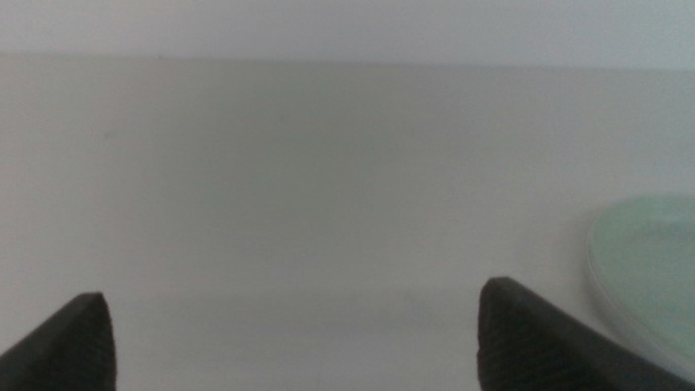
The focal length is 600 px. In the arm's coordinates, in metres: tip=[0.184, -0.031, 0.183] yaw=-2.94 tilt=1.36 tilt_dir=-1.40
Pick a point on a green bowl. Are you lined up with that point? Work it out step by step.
Green bowl: at (662, 272)
Where the gripper would land, going straight down: below the picture
Error right in the picture ≈ 0.262 m
Error up in the picture ≈ 0.206 m
Picture right, in the arm's axes = (cos(yaw), sin(yaw)) = (cos(-2.94), sin(-2.94)) = (-0.980, -0.200)
Picture up, in the arm's axes = (-sin(yaw), cos(yaw)) = (0.200, -0.980)
Move = error right × picture right + error up × picture up = 0.262 × (-0.980, -0.200) + 0.206 × (0.200, -0.980) = (-0.216, -0.254) m
Goal = tip + move = (0.184, -0.031) + (-0.216, -0.254) = (-0.032, -0.285) m
Distance to move = √((-0.216)² + (-0.254)²) = 0.333 m
Lined up (within 0.02 m)? 0.333 ≥ 0.02, so no
